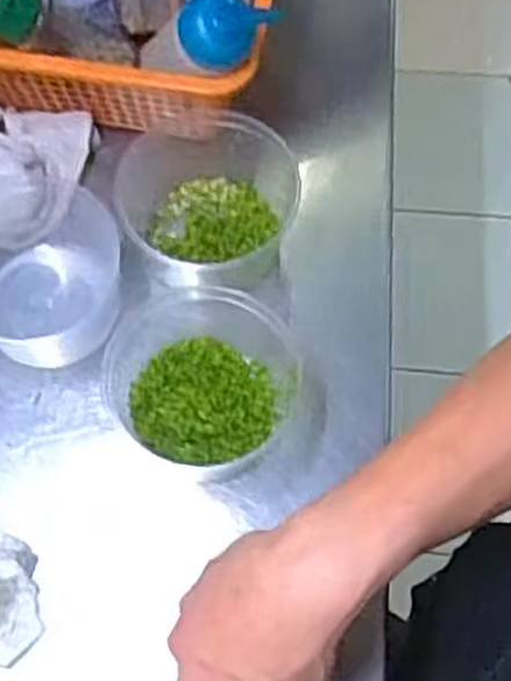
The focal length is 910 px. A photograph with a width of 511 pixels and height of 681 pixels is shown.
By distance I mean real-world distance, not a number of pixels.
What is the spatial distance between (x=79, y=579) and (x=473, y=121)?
3.861ft

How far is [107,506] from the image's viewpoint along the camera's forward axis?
1.852ft

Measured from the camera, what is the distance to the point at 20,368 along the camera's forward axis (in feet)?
1.941

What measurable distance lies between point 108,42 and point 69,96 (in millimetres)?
47

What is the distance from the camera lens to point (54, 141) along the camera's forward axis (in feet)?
2.154

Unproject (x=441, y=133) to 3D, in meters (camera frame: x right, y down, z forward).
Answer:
(0.303, -0.335, 1.520)

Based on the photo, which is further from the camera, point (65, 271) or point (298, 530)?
point (65, 271)

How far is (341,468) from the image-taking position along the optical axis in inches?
22.52

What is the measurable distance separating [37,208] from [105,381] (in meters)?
0.124

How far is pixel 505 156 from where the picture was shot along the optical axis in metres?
1.527

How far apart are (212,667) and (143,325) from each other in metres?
0.229

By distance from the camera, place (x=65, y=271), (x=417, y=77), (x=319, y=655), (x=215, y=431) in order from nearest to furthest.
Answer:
1. (x=319, y=655)
2. (x=215, y=431)
3. (x=65, y=271)
4. (x=417, y=77)

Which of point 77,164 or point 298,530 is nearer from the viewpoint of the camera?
point 298,530

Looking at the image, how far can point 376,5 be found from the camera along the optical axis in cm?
88.4

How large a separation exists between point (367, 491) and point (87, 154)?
13.96 inches

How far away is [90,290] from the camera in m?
0.619

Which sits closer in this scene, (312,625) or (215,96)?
(312,625)

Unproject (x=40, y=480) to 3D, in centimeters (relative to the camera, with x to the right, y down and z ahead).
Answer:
(-13.6, 8.9, 56.5)

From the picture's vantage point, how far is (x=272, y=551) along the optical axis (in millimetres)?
411

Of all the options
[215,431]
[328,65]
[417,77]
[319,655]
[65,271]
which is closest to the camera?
[319,655]

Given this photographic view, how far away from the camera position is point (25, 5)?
0.572 m

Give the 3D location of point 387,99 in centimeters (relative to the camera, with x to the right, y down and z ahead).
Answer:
(13.7, -25.1, 97.7)

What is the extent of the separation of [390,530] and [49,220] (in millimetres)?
334
